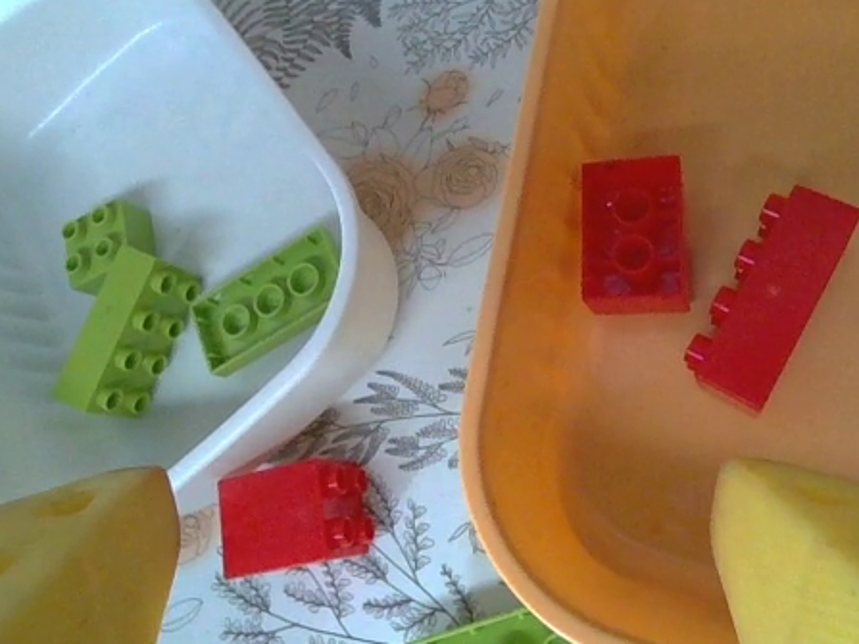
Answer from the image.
the small red plastic building brick at x=761, y=318 real width	2 centimetres
length of the small red plastic building brick at x=761, y=318	6 centimetres
